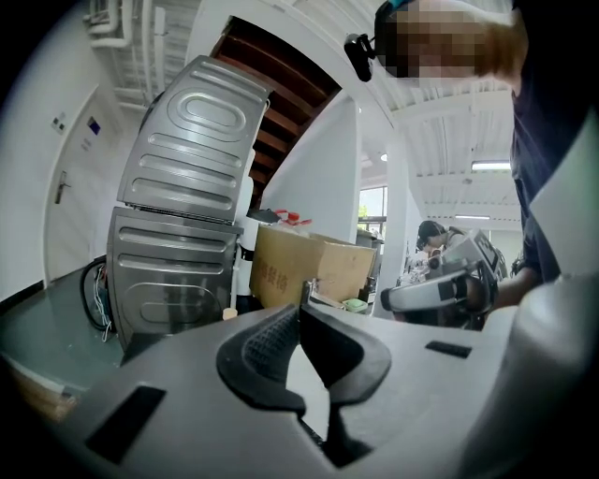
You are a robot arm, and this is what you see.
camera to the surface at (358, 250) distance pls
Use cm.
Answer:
65.6 cm
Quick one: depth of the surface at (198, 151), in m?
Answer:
0.429 m
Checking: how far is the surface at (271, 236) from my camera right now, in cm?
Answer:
73.2 cm
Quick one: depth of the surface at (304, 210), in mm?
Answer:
1477 mm
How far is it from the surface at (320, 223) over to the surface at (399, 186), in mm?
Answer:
1174 mm
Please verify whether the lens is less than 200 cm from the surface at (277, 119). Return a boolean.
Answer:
True
